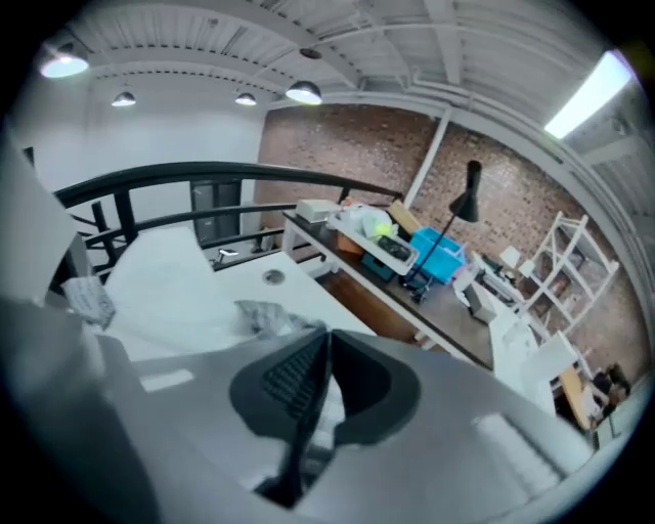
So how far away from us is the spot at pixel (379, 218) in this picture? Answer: roughly 0.58 meters
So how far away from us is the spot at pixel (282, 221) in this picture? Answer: roughly 4.91 meters
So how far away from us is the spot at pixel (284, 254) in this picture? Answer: roughly 0.51 meters
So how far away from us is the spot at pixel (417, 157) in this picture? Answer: roughly 2.05 meters
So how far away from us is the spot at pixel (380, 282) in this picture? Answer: roughly 0.56 meters
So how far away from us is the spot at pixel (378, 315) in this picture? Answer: roughly 1.42 meters
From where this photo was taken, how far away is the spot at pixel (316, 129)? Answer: roughly 3.19 meters
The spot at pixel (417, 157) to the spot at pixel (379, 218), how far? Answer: roughly 2.40 meters
